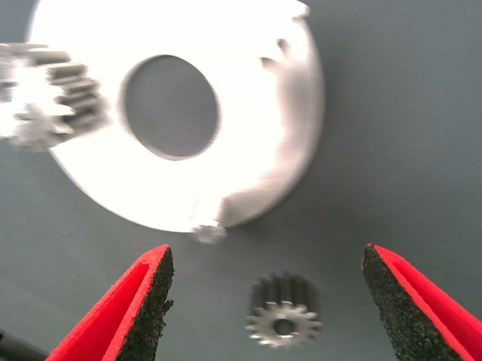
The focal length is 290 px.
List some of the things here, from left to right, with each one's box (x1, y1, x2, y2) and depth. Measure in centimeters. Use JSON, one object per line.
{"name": "small metal gear", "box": [0, 43, 99, 151], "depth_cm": 10.9}
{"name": "round silver metal plate", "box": [29, 0, 325, 232], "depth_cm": 12.0}
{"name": "small metal gear", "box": [246, 275, 322, 348], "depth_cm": 16.2}

